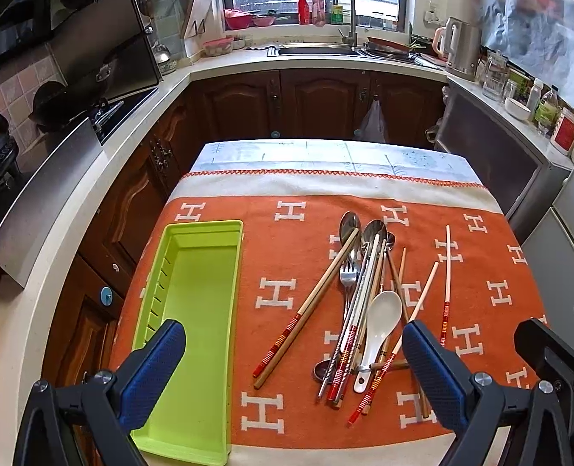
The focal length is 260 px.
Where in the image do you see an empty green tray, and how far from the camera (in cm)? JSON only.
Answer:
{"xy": [195, 314], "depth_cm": 31.0}

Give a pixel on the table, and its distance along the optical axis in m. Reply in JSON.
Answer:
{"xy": [335, 155], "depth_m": 0.540}

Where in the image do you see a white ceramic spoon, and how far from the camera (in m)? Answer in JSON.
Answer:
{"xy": [382, 322], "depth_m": 0.281}

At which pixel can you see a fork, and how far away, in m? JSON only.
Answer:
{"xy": [348, 278], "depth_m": 0.320}

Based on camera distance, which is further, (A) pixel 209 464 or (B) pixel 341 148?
(B) pixel 341 148

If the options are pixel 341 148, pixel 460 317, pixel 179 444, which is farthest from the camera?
pixel 341 148

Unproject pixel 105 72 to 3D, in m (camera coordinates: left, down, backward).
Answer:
(0.497, -0.452, -0.483)

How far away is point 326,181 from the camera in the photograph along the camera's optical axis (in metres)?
0.469

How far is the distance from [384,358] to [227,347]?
0.176 meters

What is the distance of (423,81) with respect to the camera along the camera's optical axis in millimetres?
871

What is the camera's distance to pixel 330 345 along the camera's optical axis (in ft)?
0.921

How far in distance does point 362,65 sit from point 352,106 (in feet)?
0.632

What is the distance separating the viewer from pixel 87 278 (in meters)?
0.357

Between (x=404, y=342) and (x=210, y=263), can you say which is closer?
(x=404, y=342)

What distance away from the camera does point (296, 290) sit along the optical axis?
331 mm

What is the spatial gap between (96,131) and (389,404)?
2.591ft

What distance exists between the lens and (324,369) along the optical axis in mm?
254

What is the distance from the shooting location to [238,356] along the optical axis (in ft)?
0.903

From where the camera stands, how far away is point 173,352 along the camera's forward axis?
0.312ft

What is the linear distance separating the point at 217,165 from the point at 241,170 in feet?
0.202

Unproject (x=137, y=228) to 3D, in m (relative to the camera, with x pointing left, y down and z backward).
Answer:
(0.358, -0.014, -0.556)
